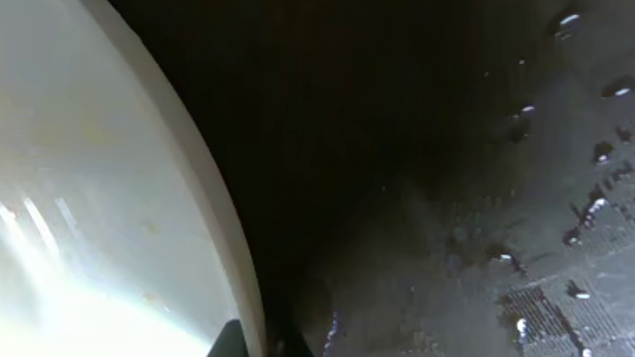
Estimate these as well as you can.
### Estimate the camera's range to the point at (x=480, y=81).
I'd estimate 7.7 cm.

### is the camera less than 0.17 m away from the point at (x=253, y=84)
Yes.

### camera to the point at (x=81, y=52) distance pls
The point at (x=81, y=52) sits about 8.9 cm away.

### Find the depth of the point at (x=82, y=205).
Around 10.4 cm.

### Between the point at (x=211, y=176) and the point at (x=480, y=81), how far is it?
~4.6 cm

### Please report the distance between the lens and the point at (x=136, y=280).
It's about 10.8 cm away.

